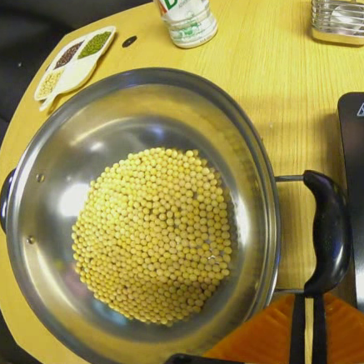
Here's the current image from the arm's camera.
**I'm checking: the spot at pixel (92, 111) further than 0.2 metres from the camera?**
yep

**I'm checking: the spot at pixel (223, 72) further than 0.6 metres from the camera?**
nope

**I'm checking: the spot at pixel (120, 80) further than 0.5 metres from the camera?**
nope

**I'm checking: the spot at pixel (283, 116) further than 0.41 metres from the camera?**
nope

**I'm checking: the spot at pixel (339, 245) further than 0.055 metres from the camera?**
yep

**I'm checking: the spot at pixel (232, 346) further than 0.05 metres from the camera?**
yep

